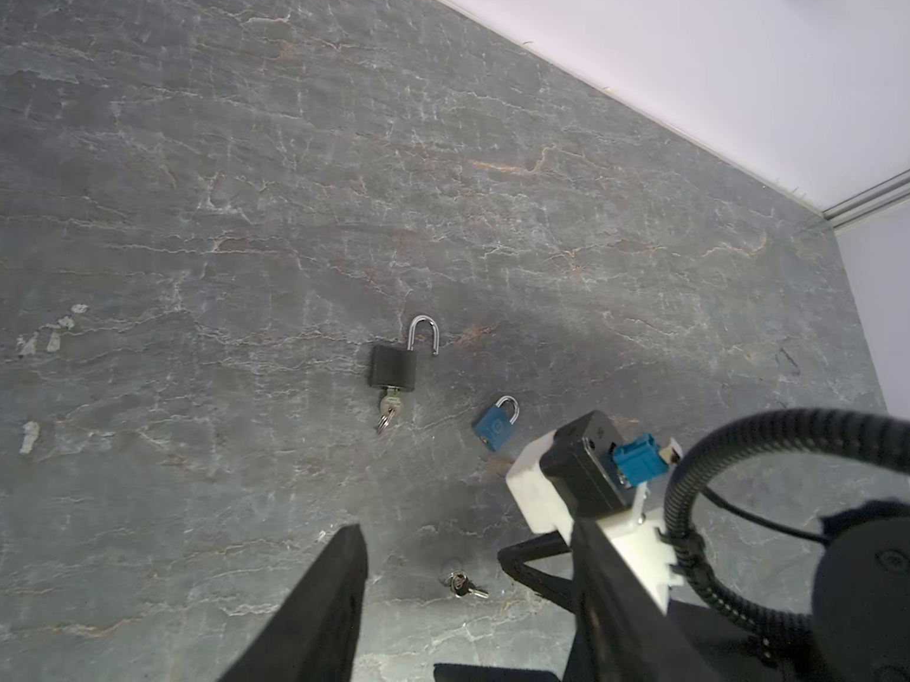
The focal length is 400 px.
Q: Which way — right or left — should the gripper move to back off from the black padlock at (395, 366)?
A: right
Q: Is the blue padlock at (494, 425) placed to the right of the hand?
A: yes
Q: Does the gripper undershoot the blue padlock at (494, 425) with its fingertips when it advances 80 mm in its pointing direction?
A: yes
